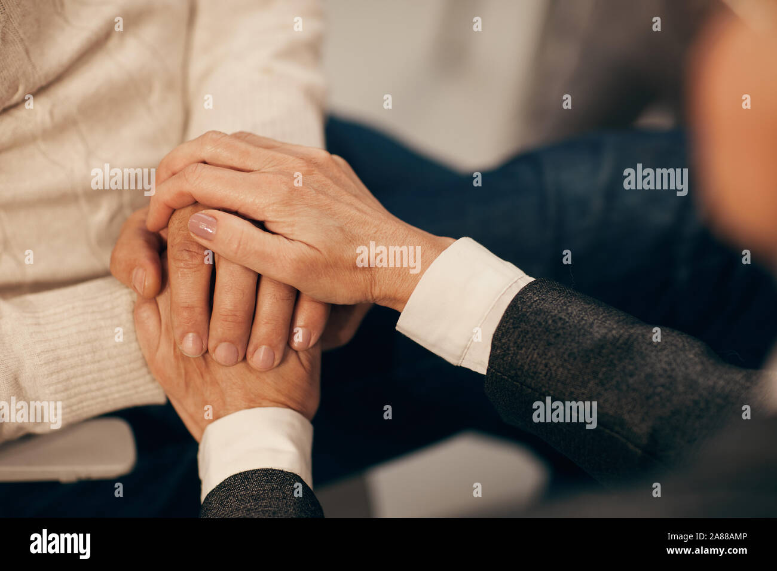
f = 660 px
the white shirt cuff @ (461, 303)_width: 8.0 cm
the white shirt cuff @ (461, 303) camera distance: 45.4 cm
